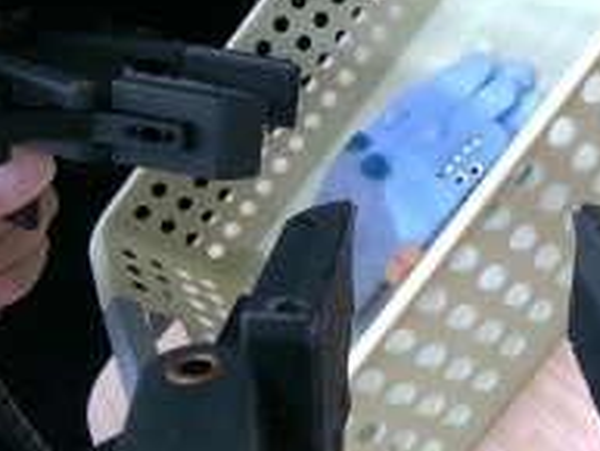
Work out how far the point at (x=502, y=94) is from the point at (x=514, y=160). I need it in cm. 12.1 cm
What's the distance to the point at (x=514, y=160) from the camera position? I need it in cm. 17.1 cm
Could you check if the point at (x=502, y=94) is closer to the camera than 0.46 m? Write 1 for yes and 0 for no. 1
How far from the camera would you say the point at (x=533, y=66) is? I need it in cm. 29.5 cm
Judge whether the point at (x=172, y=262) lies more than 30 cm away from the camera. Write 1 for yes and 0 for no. 1
